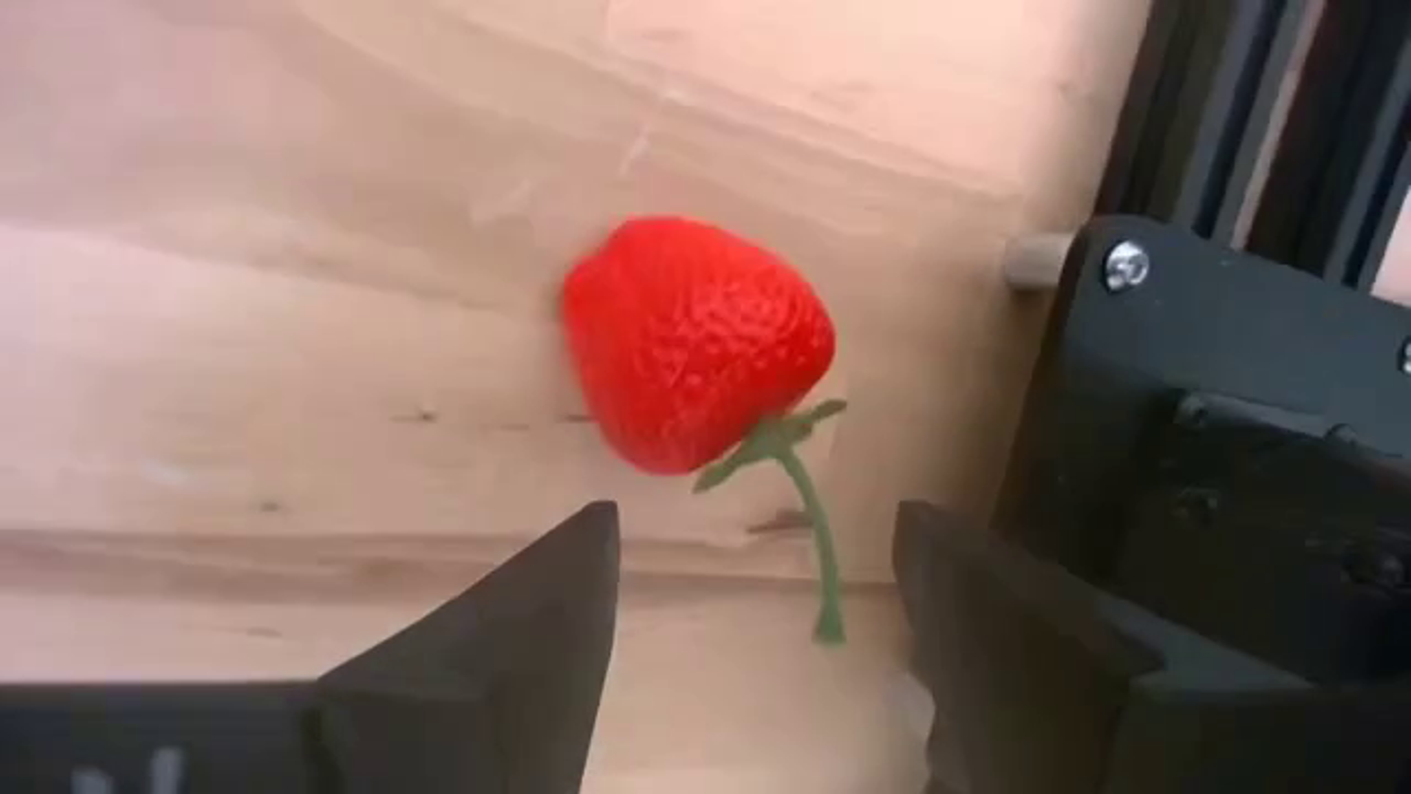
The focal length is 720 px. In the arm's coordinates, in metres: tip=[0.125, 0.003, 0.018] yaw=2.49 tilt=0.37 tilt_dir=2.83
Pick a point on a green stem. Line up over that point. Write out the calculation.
Green stem: pixel (821, 539)
Where the gripper would land: (684, 447)
Error right in the image ≈ 0.033 m
Error up in the image ≈ -0.027 m
Image right, in the arm's axes = (cos(yaw), sin(yaw)) = (cos(2.49), sin(2.49)) = (-0.795, 0.606)
Image up, in the arm's axes = (-sin(yaw), cos(yaw)) = (-0.606, -0.795)
Move = error right * image right + error up * image up = 0.033 * (-0.795, 0.606) + (-0.027) * (-0.606, -0.795) = (-0.010, 0.041) m
Goal = tip + move = (0.125, 0.003) + (-0.010, 0.041) = (0.115, 0.044) m
Distance to move = sqrt((-0.010)^2 + 0.041^2) = 0.042 m
Already lined up (within 0.02 m)? 0.042 >= 0.02, so no
